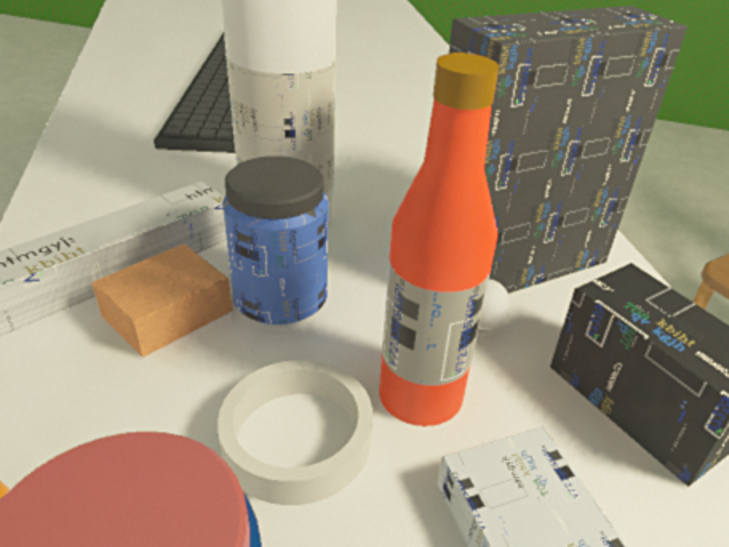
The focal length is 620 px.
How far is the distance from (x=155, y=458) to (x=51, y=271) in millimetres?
302

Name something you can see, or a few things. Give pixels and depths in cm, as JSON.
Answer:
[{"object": "box", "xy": [665, 370], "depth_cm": 36.2}]

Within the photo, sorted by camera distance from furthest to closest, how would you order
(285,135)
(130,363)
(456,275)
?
1. (285,135)
2. (130,363)
3. (456,275)

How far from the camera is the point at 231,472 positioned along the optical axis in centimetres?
21.1

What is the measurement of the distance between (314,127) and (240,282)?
0.484 ft

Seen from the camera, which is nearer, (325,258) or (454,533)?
(454,533)

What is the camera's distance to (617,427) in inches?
16.19

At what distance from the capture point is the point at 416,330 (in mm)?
359

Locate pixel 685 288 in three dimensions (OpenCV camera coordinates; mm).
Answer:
(996, 47, 1854)

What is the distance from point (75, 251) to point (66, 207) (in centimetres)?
14.7

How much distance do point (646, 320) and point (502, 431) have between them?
118mm

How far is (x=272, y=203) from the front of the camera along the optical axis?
1.357 feet

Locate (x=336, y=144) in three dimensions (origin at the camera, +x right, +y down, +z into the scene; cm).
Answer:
(-3.2, -15.3, 73.7)

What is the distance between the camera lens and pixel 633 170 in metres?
0.503

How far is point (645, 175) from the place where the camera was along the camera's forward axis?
2.454 meters

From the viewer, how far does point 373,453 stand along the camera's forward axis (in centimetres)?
39.0

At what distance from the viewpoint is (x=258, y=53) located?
47.3 cm

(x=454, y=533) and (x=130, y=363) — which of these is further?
(x=130, y=363)
